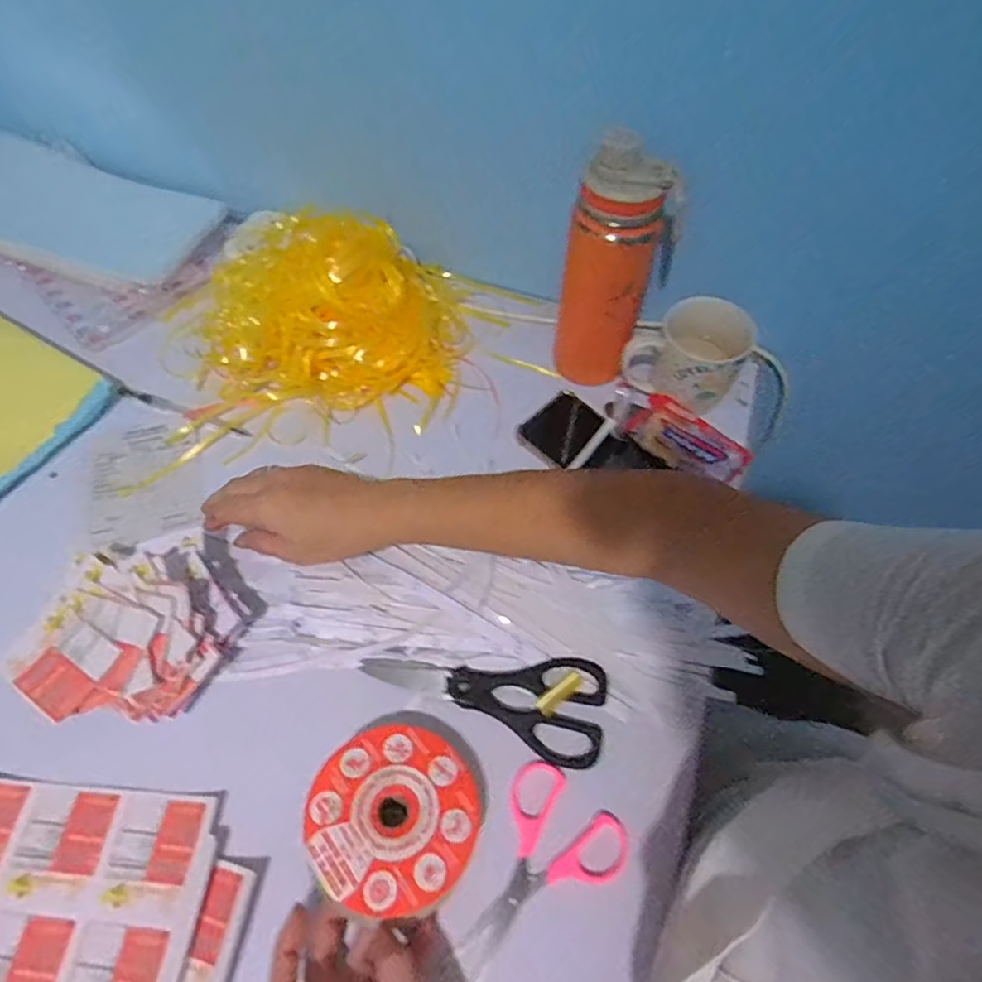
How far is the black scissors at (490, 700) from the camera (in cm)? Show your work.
Edge pixels: (364, 672), (605, 672)
Actual size across the view: about 18.4 cm
Apparent size = 605 - 364 = 241 px
Focal length: about 590 px
Distance from the camera = focal length * actual size / apparent size = 590 * 18.4 / 241 = 45.0 cm
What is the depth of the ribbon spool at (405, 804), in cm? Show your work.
Edge pixels: (393, 715), (393, 921)
Actual size across the view: about 13.4 cm
Apparent size = 921 - 715 = 206 px
Distance from the camera = focal length * actual size / apparent size = 590 * 13.4 / 206 = 38.4 cm
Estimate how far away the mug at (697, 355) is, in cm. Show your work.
Edge pixels: (719, 297), (662, 395)
Actual size across the view: about 10.9 cm
Apparent size = sqrt((719 - 662)^2 + (395 - 297)^2) = 113 px
Distance from the camera = focal length * actual size / apparent size = 590 * 10.9 / 113 = 56.9 cm
